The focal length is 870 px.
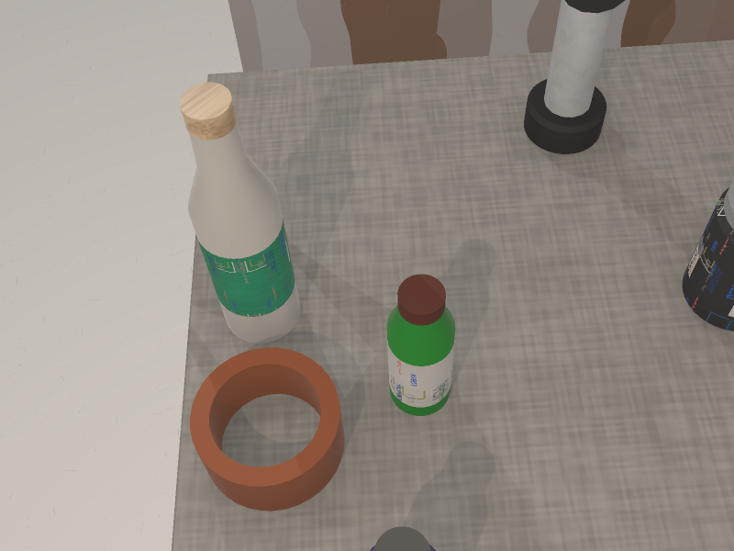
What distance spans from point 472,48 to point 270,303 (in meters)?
0.651

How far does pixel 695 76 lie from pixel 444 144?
0.249m

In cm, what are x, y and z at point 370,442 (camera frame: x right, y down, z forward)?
(0.2, 12.0, 62.5)

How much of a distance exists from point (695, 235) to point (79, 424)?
41.68 inches

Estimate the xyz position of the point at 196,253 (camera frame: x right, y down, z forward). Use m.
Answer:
(-0.142, -0.019, 0.725)

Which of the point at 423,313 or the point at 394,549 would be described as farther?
the point at 423,313

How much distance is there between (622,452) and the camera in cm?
61.3

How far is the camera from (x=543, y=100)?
2.483 ft

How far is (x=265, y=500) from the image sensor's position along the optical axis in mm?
584

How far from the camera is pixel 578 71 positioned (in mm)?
701

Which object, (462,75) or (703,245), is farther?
(462,75)

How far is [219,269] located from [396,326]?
0.431 ft

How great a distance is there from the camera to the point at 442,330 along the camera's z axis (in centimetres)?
55.4

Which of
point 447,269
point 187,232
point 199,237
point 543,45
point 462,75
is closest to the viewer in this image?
point 199,237

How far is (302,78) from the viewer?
0.834 metres

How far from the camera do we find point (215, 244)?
0.569 meters

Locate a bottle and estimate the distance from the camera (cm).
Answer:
[420,346], 55.4 cm

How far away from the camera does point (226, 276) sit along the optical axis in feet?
1.969
